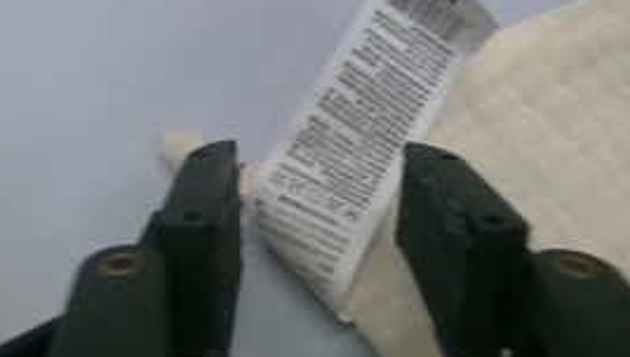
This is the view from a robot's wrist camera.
- Which is closer: the surface at (x=577, y=318), the surface at (x=570, y=200)?
- the surface at (x=577, y=318)
- Which is closer: the surface at (x=374, y=73), the surface at (x=313, y=344)?
- the surface at (x=313, y=344)
- Distance of the surface at (x=570, y=200) relative to the surface at (x=95, y=165)?
- 0.121 m
- distance from camera to the surface at (x=429, y=10)?
- 0.145 m
- what is distance of the surface at (x=118, y=106) to the camera
- 0.142 m
- Work out how far the surface at (x=95, y=165) is from the camera's viewpoint.
- 0.134 m
